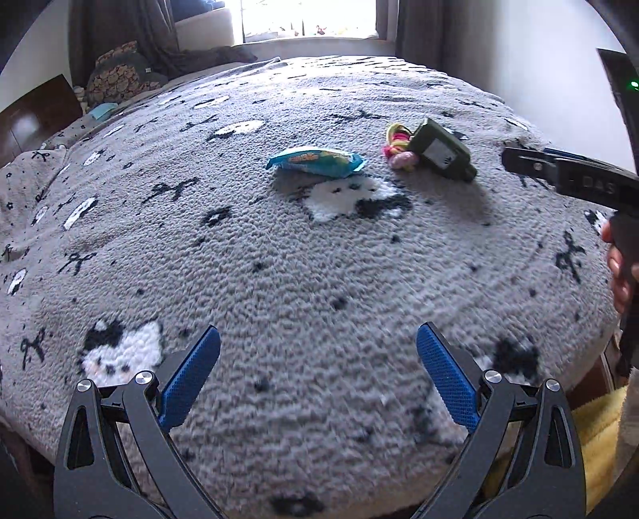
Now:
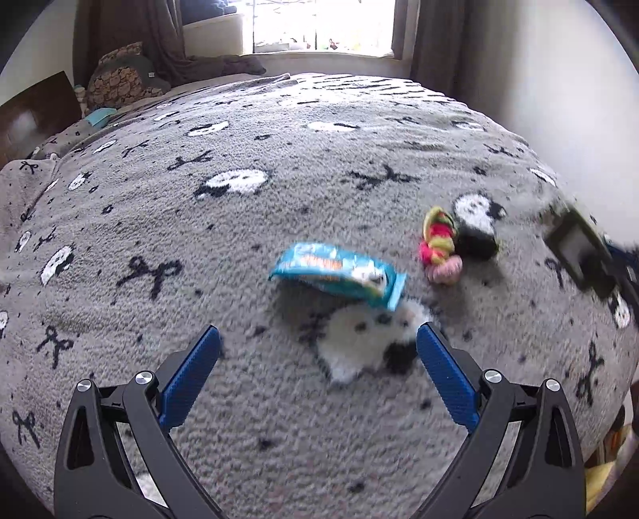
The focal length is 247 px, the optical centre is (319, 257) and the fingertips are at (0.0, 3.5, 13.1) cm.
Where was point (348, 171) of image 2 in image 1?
[329, 114]
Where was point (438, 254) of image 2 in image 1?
[397, 149]
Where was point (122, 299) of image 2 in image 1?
[147, 209]
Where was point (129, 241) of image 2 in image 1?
[151, 178]
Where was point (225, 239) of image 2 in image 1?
[233, 158]
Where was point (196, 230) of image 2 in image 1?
[209, 159]
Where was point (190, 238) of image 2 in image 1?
[205, 164]
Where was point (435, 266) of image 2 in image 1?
[394, 155]
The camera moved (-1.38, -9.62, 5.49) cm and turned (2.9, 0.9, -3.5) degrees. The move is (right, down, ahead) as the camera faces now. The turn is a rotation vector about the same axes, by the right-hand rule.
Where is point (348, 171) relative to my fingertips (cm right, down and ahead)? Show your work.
Same point in image 1: (329, 114)
Lens distortion: too large to triangulate
Depth by eye ~ 29.7 cm
Right of the camera ~ 3.6 cm
Down from the camera ~ -10.8 cm
From the fingertips = (right, down, depth) - fingertips = (3.6, -10.8, 29.7) - (0.0, 3.5, 13.1) = (3.6, -14.3, 16.6) cm
Is that point where the fingertips would close? no
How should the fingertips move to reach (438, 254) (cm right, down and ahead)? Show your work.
Same point in image 1: (397, 149)
Lens distortion: too large to triangulate
Depth by eye ~ 18.8 cm
Right of the camera ~ 9.9 cm
Down from the camera ~ -0.2 cm
From the fingertips = (right, down, depth) - fingertips = (9.9, -0.2, 18.8) - (0.0, 3.5, 13.1) = (9.9, -3.7, 5.7) cm
Is that point where the fingertips would close? no
